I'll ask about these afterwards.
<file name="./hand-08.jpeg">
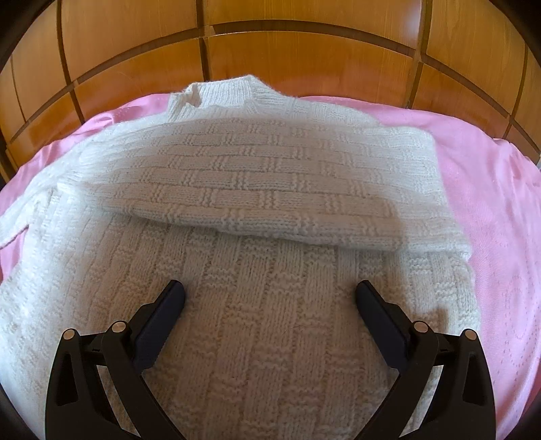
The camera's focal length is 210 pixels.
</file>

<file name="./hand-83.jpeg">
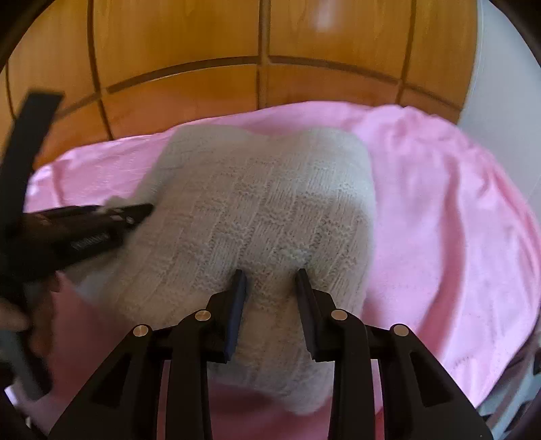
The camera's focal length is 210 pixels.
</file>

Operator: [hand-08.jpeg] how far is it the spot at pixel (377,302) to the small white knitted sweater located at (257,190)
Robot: roughly 8.7 centimetres
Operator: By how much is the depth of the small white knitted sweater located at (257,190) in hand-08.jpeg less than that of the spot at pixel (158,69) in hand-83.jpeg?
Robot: 17.4 centimetres
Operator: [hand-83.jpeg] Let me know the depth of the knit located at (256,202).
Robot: roughly 13.7 centimetres
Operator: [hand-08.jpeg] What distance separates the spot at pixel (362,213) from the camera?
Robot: roughly 10.9 centimetres
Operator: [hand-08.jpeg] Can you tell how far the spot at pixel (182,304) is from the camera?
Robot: roughly 9.0 centimetres
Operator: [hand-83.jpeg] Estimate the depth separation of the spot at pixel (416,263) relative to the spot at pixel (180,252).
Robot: roughly 5.3 centimetres
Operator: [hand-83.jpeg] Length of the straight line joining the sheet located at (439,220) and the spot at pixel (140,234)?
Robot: roughly 34.6 centimetres
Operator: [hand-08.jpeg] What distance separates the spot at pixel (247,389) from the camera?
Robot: roughly 6.8 centimetres
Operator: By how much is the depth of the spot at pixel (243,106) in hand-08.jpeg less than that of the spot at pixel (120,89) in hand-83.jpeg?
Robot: 9.5 centimetres
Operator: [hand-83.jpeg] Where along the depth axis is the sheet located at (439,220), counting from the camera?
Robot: roughly 21.7 centimetres
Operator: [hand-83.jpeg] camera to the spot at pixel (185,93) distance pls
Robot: roughly 35.2 centimetres
